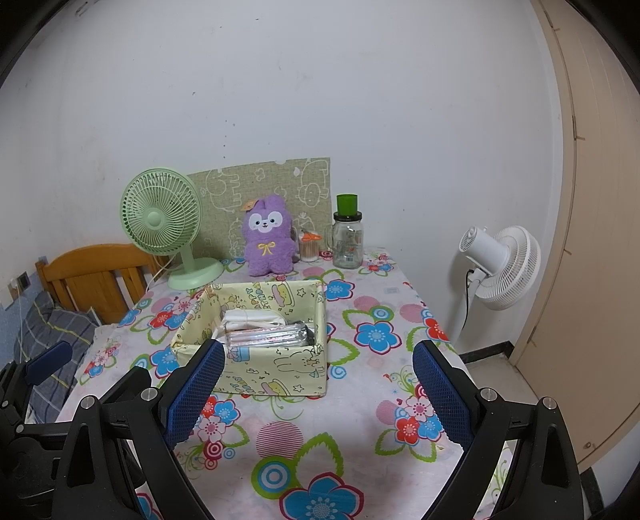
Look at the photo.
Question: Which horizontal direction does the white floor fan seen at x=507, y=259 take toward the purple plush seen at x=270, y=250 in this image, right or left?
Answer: left

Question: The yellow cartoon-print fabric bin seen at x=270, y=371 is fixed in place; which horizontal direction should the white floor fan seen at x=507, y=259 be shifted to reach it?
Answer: left

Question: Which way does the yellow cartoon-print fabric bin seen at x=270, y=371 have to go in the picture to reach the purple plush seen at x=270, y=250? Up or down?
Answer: up

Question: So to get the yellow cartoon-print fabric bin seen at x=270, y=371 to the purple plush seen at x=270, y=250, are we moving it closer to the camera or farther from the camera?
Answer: farther

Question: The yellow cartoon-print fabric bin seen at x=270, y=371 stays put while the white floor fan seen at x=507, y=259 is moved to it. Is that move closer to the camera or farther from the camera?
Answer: closer

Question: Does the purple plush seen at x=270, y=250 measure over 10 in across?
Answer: nope

